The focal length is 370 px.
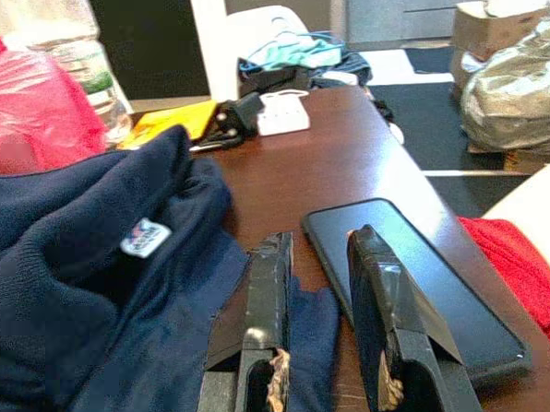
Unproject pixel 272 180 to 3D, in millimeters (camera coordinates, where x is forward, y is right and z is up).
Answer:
(360, -2, 25)

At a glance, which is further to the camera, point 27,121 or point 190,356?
point 27,121

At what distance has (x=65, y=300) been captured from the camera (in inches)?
6.39

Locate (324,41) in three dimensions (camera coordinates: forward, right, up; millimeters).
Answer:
(1122, 149, 500)

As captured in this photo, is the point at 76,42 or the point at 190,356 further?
the point at 76,42

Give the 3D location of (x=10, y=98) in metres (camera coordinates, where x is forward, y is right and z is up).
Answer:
(0.340, -0.238, 0.097)

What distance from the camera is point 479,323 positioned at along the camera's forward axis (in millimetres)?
194

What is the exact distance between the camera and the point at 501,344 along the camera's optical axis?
0.596 ft

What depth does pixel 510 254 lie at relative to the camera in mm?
319

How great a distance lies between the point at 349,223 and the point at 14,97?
31.7 cm

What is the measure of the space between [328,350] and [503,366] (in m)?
0.081

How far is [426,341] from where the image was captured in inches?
2.51

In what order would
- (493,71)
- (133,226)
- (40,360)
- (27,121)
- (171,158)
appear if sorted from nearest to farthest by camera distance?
(40,360) → (133,226) → (171,158) → (27,121) → (493,71)

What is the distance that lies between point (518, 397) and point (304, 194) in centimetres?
20.6

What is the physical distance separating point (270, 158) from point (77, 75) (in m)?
0.236

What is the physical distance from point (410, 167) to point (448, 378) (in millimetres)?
308

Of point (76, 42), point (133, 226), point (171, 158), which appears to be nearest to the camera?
point (133, 226)

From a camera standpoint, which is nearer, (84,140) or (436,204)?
(436,204)

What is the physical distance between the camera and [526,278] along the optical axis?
0.994ft

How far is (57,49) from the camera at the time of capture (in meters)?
0.394

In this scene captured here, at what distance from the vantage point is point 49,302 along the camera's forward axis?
0.518 ft

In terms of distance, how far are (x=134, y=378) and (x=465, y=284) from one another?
18.3 centimetres

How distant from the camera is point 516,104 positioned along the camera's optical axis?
4.136 feet
